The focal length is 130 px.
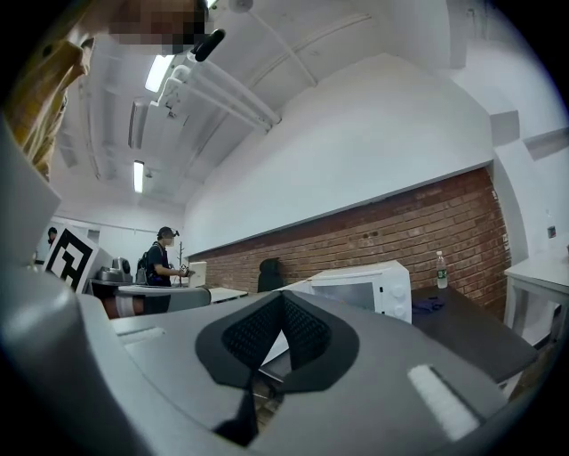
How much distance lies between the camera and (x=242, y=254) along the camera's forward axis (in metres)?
1.800

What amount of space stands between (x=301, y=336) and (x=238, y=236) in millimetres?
1702

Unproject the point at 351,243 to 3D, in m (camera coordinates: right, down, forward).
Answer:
(0.520, 0.131, 0.967)

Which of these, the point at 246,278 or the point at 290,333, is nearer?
the point at 290,333

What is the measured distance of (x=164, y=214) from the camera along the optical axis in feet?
11.222

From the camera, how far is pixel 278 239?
1.425m

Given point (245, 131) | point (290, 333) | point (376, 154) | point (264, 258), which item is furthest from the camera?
point (245, 131)

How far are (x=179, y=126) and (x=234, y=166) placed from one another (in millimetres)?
1076

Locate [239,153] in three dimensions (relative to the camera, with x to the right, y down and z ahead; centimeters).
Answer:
(-72.8, -118.9, 197.0)

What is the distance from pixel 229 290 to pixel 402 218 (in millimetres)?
2193

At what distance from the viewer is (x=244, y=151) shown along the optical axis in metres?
1.895

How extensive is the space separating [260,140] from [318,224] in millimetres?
1441

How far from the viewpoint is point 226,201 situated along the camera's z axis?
78.87 inches

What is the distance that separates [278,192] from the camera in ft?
4.317

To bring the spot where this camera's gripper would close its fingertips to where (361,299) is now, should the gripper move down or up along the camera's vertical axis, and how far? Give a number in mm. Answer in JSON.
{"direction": "down", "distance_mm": 373}

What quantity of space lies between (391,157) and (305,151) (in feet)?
2.433

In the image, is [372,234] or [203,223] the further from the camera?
[203,223]

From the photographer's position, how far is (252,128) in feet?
5.971

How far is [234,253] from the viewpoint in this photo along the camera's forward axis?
1927 mm

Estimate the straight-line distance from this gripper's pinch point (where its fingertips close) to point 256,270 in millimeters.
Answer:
1589

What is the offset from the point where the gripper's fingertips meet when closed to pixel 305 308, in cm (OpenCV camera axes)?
(2.1, 0.0, -2.8)

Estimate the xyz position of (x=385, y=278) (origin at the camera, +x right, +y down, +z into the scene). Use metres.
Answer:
(0.375, 0.192, 0.410)

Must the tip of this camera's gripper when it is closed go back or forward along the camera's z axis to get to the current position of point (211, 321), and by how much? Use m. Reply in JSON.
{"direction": "back", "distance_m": 0.051}

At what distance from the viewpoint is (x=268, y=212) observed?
4.522ft

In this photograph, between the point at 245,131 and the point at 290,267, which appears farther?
the point at 245,131

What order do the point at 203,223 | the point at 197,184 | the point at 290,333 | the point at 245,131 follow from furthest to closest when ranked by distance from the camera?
the point at 197,184 → the point at 203,223 → the point at 245,131 → the point at 290,333

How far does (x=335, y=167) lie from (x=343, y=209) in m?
0.340
